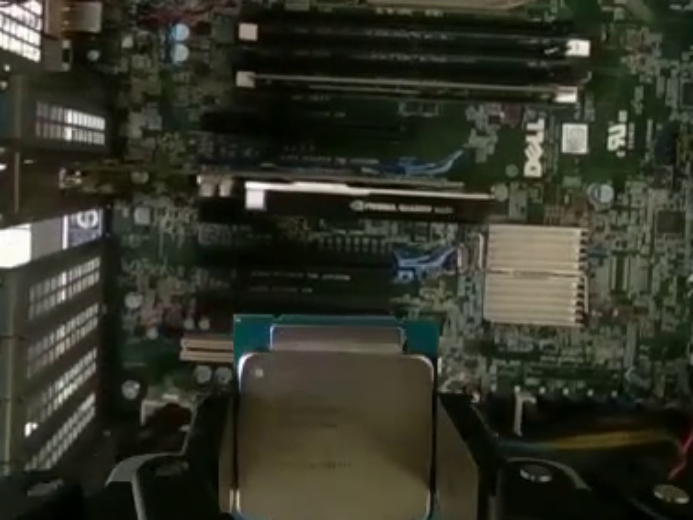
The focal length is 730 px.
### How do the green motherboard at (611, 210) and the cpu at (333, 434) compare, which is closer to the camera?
The cpu

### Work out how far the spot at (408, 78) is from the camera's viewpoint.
32.3 centimetres

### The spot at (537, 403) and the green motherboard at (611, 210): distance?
9.4 centimetres

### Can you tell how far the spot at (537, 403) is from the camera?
34.6 centimetres

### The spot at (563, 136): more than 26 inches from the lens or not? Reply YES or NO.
NO

